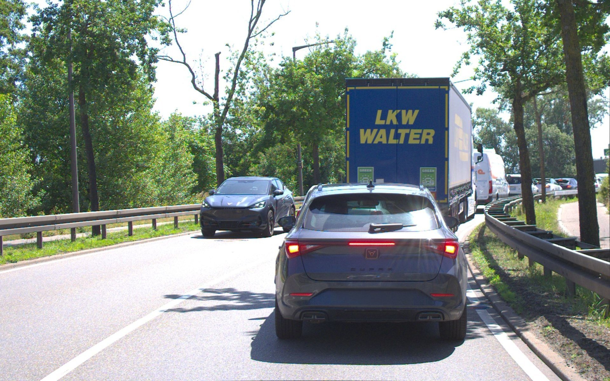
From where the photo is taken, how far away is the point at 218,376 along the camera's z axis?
829cm

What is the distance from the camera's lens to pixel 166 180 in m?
47.1

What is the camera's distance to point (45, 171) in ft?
129

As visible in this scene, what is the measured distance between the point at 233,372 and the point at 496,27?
18.0 m

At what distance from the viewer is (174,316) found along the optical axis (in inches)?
465

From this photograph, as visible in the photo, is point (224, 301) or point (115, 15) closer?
point (224, 301)

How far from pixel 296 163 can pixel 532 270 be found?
48.2m

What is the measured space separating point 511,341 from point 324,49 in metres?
41.4

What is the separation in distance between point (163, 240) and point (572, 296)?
15466mm

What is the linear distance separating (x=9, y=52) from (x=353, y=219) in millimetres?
45175

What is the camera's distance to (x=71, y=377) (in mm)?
8195

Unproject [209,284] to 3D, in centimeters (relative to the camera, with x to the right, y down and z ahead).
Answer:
(-133, 139, 1547)

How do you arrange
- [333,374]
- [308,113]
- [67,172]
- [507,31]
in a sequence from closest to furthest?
1. [333,374]
2. [507,31]
3. [67,172]
4. [308,113]

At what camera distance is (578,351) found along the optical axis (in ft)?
28.7

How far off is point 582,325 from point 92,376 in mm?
4472

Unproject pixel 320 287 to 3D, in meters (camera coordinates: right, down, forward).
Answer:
(0.15, 0.83, 8.99)

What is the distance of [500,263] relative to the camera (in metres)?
17.4

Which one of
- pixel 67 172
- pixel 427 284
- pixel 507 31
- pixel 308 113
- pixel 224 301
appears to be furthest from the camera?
pixel 308 113

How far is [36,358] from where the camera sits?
9.12m

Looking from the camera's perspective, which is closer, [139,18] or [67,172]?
[139,18]

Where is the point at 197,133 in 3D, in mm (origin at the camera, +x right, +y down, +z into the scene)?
(-4790, -2428, 49602)

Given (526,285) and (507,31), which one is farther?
(507,31)

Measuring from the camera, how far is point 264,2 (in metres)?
39.0
